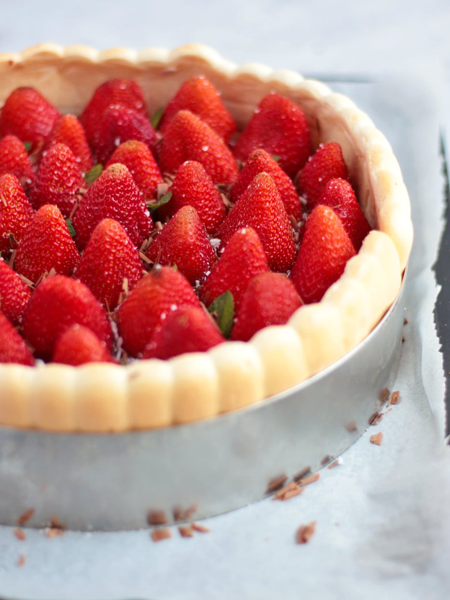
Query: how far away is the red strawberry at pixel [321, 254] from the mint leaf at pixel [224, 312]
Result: My estimate is 4.4 cm.
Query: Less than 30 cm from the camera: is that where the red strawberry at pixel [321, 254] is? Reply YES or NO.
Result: NO
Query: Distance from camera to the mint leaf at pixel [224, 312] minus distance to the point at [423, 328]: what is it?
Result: Something like -6.7 cm.
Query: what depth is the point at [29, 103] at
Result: The point at [29, 103] sits about 57.0 cm away.
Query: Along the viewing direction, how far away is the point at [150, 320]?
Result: 42.5 cm from the camera.
